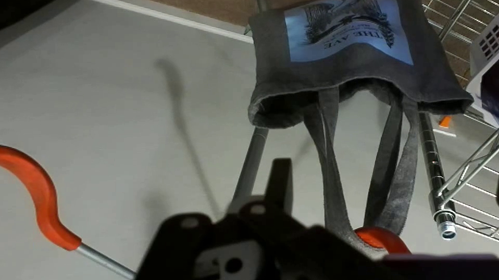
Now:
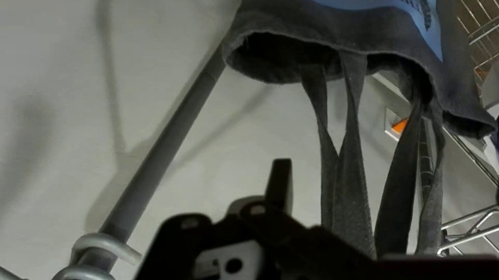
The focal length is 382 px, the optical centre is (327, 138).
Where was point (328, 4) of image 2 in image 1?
[309, 60]
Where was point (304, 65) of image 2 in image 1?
[304, 107]
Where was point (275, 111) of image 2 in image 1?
hidden
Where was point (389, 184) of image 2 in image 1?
[376, 166]
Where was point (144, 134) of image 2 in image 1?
[229, 193]
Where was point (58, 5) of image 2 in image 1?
[149, 123]
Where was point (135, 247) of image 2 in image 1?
hidden
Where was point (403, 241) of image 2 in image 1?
[383, 198]
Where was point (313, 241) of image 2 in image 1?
on the gripper
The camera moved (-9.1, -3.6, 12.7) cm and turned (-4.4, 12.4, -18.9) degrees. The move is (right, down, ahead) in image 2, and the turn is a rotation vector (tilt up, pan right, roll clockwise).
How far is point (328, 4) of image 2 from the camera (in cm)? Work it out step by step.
Same point in image 1: (309, 60)
Lens distortion: small
Without the rotation = (309, 60) rotated by (4.4, -12.4, 18.9) degrees = (257, 11)
Parallax in x = 257 - 328 = -71 px
Pixels from centre = 257 - 327 = -70 px
Depth = (focal length · move right - pixels from centre · move ahead) / parallax = (382 · (-9.1) - (-70) · 12.7) / (-71) = (-3476.2 - (-889)) / (-71) = -2587.2 / (-71) = 36.4 cm
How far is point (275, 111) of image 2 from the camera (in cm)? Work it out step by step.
Same point in image 1: hidden, so can't triangulate
Depth by eye ≈ 84.7 cm
